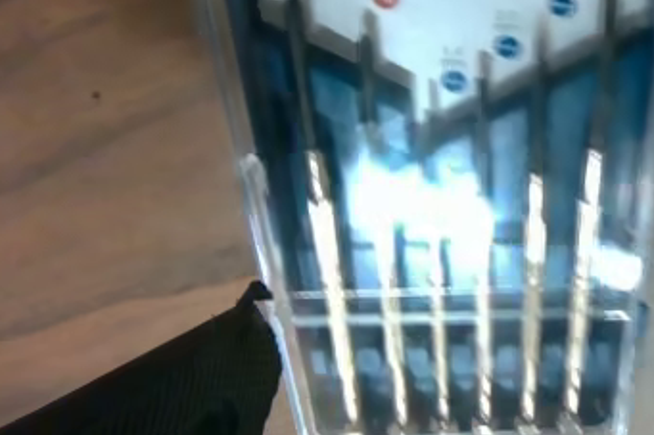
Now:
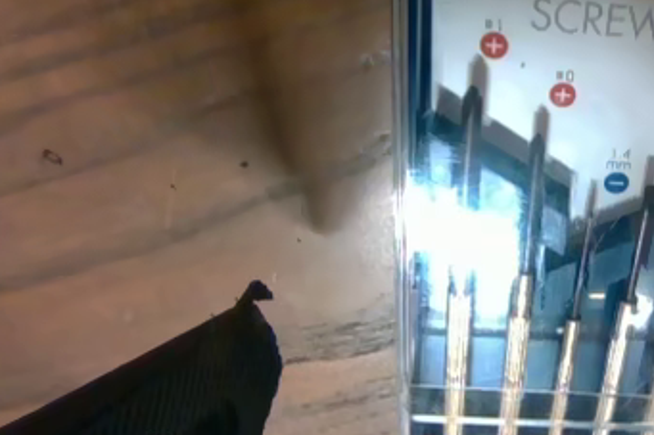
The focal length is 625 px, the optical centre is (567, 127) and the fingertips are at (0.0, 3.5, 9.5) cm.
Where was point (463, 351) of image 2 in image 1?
[334, 258]
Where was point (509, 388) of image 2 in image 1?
[385, 289]
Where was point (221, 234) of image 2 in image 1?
[86, 166]
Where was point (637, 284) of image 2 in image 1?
[491, 179]
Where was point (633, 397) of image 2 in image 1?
[508, 291]
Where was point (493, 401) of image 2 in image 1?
[374, 305]
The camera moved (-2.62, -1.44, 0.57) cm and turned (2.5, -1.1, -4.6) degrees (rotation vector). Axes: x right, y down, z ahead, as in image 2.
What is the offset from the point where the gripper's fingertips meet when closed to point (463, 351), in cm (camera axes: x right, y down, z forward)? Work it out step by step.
Match in image 1: (334, 258)
Lens distortion: small
With the camera's turn undone = (334, 258) rotated by (-2.5, 1.1, 4.6) degrees = (335, 267)
Parallax in x = 335 − 463 = -128 px
Pixels from centre = 335 − 567 = -232 px
Depth = (focal length × move right − pixels from centre × move ahead) ÷ parallax = (625 × (-2.62) − (-232) × 0.57) ÷ (-128) = (-1637.5 − (-132.24)) ÷ (-128) = -1505.26 ÷ (-128) = 11.8 cm
Right of the camera = (x − centre x) × depth ÷ focal length = (463 − 567) × 11.8 ÷ 625 = -2.0 cm
Down from the camera = (y − centre y) × depth ÷ focal length = (351 − 127) × 11.8 ÷ 625 = 4.2 cm
Offset = (right, down, depth) − fingertips = (-2.0, 4.2, 11.8) − (0.0, 3.5, 9.5) = (-2.0, 0.7, 2.3) cm
Between the fingers? no
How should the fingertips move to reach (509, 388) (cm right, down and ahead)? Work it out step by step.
Match in image 1: (385, 289)
Lens distortion: small
With the camera's turn undone = (385, 289) rotated by (-2.5, 1.1, 4.6) degrees = (382, 303)
Parallax in x = 382 − 509 = -127 px
Pixels from centre = 382 − 567 = -185 px
Depth = (focal length × move right − pixels from centre × move ahead) ÷ parallax = (625 × (-2.62) − (-185) × 0.57) ÷ (-127) = (-1637.5 − (-105.45)) ÷ (-127) = -1532.05 ÷ (-127) = 12.1 cm
Right of the camera = (x − centre x) × depth ÷ focal length = (509 − 567) × 12.1 ÷ 625 = -1.1 cm
Down from the camera = (y − centre y) × depth ÷ focal length = (388 − 127) × 12.1 ÷ 625 = 5.1 cm
Offset = (right, down, depth) − fingertips = (-1.1, 5.1, 12.1) − (0.0, 3.5, 9.5) = (-1.1, 1.6, 2.6) cm
Between the fingers? no
